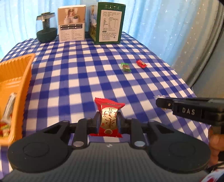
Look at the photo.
1. Compare the depth of the red snack packet at column 108, row 119 and the white box at column 72, row 23; which is closer to the camera?
the red snack packet
2. What depth does the camera see the small red candy at column 141, row 63 at?
36.1 cm
3. At what distance from the camera does the green box at column 108, row 23 appear?
38.7 cm
4. What's the camera depth reading for the green-wrapped candy at column 126, row 67?
33.2 cm
